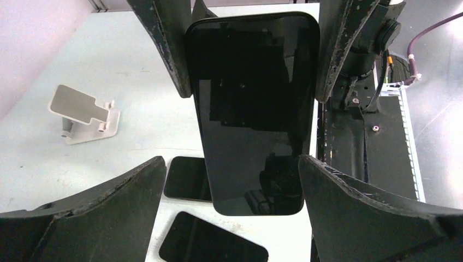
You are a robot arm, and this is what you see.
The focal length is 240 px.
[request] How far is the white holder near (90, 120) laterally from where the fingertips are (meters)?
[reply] 0.26 m to the left.
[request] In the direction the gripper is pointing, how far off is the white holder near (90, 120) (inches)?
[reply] Around 8 in.
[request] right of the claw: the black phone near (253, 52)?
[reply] Yes.
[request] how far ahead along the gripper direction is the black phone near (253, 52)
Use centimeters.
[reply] Around 3 cm.
